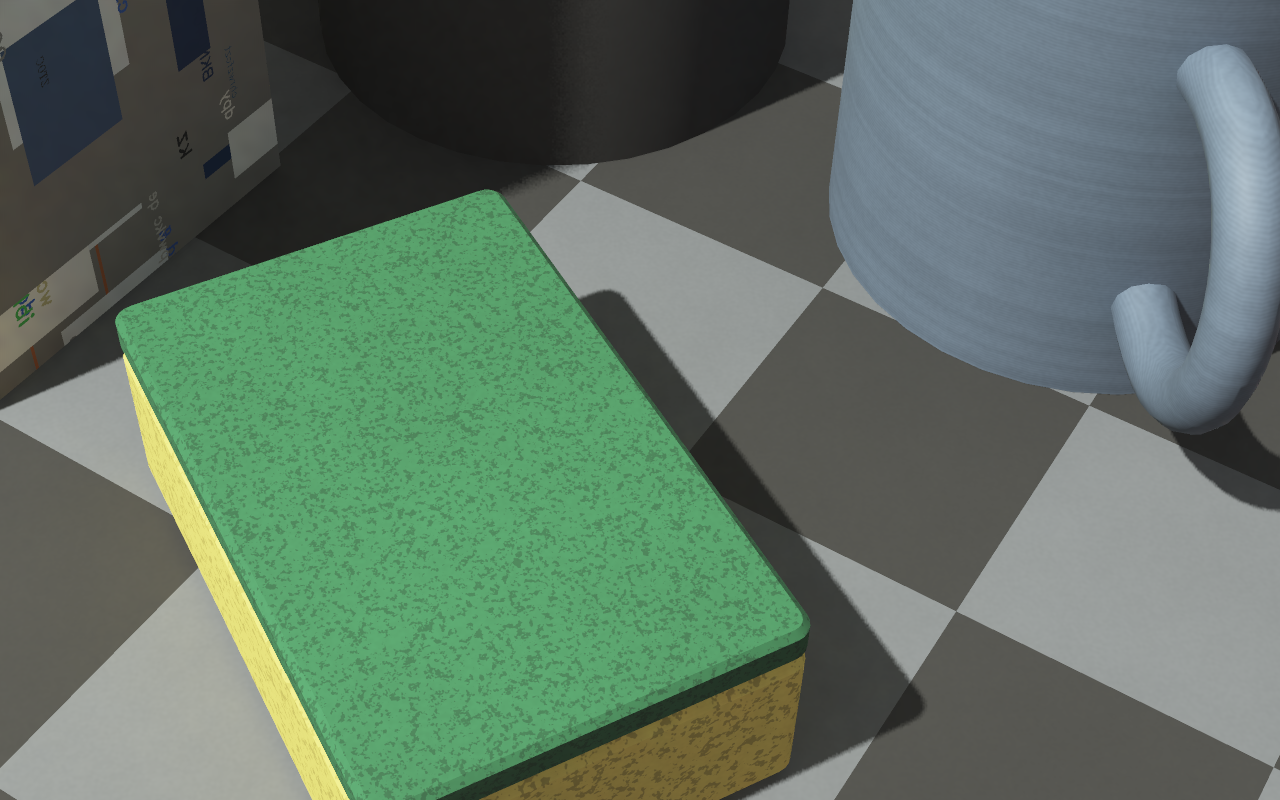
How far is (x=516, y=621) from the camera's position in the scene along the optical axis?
0.809 feet

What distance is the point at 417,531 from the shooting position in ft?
0.838

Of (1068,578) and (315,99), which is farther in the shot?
(315,99)

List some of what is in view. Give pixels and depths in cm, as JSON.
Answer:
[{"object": "mug", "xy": [1071, 190], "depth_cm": 29.1}]

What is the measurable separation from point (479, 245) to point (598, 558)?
0.195ft

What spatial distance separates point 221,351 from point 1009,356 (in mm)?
123

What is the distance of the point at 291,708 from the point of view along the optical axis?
0.828 feet

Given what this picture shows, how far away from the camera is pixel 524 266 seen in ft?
0.947

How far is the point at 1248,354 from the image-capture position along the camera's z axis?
0.260 m

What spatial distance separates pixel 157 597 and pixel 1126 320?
0.147 meters

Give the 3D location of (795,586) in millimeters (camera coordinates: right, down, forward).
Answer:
(22, 27, 292)

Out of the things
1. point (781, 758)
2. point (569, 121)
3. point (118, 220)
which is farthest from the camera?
point (569, 121)

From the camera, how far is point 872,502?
30.3cm

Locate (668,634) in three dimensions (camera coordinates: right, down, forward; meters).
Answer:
(0.003, 0.029, 0.246)

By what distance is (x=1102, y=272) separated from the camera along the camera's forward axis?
301mm

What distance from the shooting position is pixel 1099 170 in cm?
28.7

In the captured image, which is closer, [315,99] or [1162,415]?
[1162,415]

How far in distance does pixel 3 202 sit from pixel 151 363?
0.040 meters
